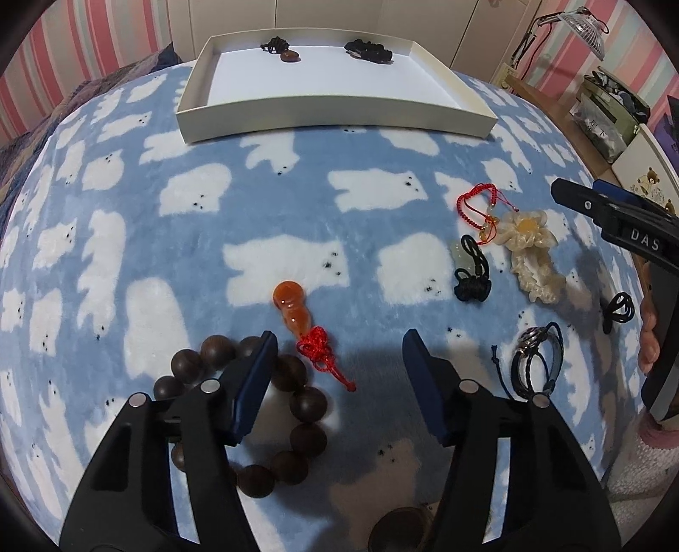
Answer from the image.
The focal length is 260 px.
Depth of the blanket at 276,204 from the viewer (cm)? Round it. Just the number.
17
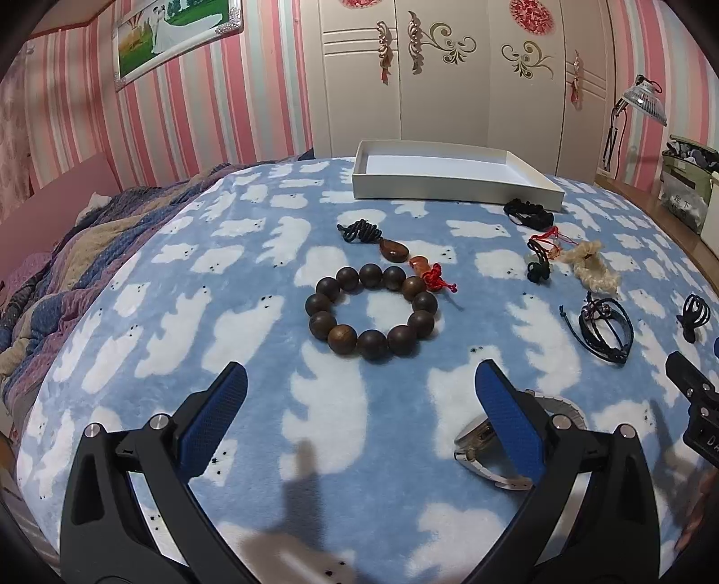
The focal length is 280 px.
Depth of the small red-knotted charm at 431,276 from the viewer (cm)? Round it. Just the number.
22
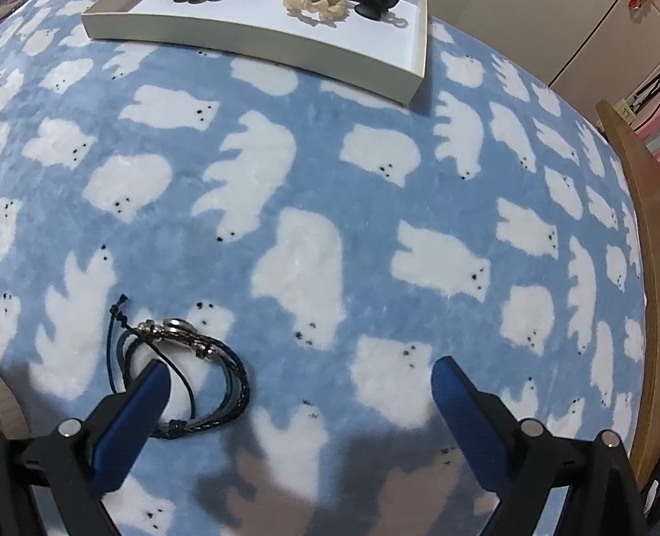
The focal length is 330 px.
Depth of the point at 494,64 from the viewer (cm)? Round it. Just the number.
31
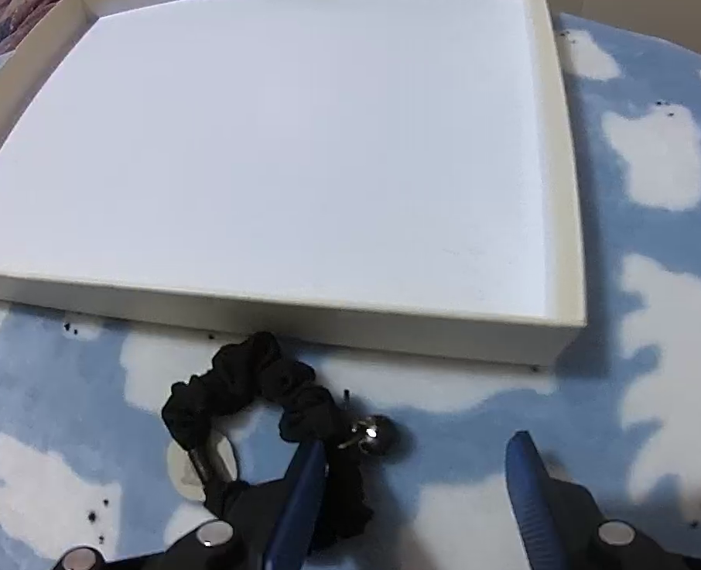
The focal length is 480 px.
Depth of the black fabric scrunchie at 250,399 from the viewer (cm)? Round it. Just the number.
14
